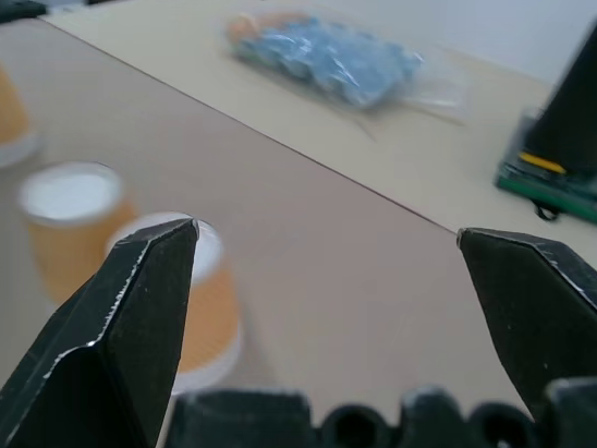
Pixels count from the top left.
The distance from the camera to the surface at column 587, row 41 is 0.357 meters.
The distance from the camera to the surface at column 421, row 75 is 0.587 meters.
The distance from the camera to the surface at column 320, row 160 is 0.426 meters.
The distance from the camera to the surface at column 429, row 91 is 0.555 meters.
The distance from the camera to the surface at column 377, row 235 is 0.355 meters.
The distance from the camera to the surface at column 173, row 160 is 0.405 meters.
